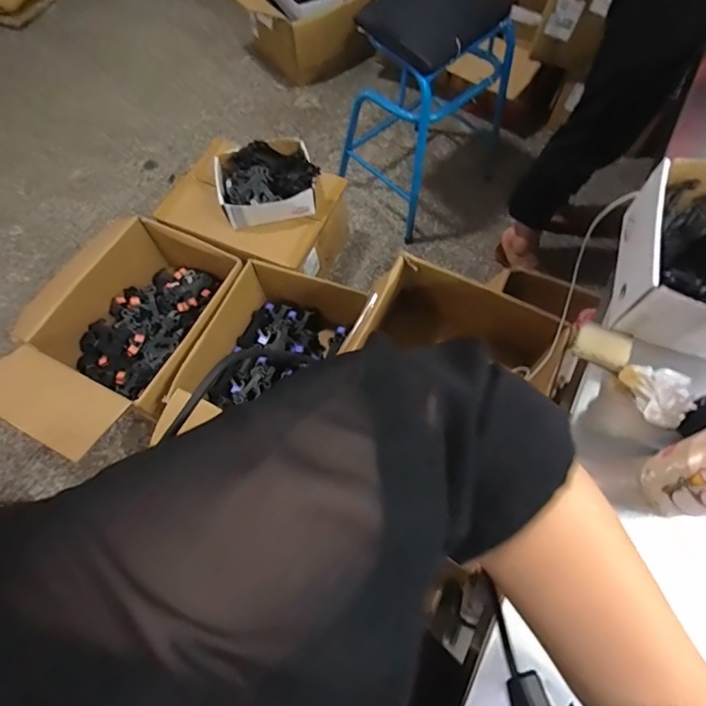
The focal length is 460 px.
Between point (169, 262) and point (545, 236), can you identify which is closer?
point (169, 262)

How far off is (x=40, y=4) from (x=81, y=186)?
952 mm

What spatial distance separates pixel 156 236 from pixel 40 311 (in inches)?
12.78

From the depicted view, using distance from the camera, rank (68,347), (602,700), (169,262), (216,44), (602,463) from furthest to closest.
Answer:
(216,44), (169,262), (68,347), (602,463), (602,700)

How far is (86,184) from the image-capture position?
1.444 m

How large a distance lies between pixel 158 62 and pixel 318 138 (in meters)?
0.544

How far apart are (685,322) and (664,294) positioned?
0.047 metres

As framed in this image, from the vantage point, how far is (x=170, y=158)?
1.471m

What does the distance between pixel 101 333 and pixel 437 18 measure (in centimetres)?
110.9

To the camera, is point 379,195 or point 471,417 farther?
point 379,195

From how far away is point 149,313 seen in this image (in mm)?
1196

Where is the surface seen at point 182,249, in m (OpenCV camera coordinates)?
(-0.459, -0.277, 1.224)

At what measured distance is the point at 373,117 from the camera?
1528mm

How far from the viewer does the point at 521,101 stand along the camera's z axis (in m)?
1.466

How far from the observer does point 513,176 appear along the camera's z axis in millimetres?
1403

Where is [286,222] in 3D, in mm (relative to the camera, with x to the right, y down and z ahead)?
(-169, -330, 1154)

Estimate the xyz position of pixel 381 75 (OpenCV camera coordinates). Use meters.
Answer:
(0.105, -1.035, 1.697)

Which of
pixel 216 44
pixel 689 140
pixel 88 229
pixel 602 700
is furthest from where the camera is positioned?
pixel 216 44

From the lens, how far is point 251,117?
155.6cm

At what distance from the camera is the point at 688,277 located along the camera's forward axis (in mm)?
460

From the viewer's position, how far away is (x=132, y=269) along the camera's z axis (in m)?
1.187

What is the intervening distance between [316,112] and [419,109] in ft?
2.154

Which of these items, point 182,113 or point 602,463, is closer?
point 602,463
